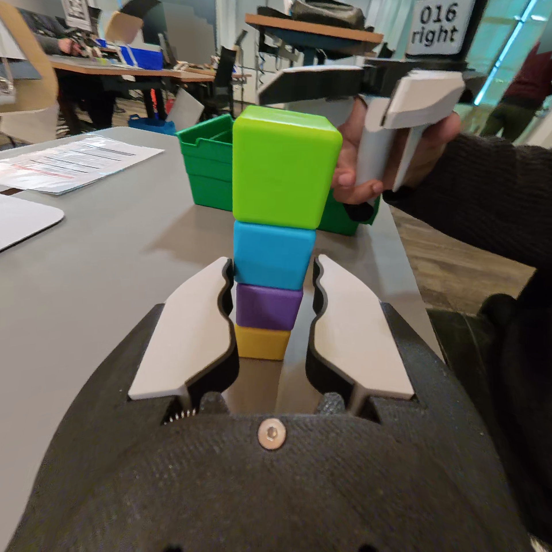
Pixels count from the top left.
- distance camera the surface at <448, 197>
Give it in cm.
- That's 25.7 centimeters.
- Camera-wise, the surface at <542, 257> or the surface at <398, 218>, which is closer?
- It's the surface at <542, 257>.
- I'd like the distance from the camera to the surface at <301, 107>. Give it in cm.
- 16.5 centimeters or so.
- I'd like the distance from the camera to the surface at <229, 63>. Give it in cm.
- I'd estimate 287.8 centimeters.
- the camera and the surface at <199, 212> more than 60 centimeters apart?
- no
